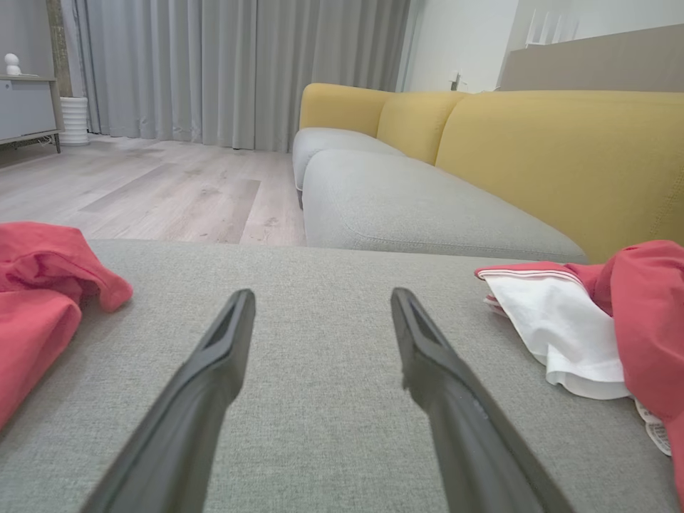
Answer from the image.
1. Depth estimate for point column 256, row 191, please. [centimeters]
212.5 cm
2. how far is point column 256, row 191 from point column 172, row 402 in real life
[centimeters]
215.7 cm
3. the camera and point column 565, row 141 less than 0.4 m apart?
No
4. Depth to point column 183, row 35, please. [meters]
3.148 m
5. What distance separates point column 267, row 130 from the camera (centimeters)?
357.0 cm
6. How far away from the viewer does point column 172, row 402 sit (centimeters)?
6.7 cm
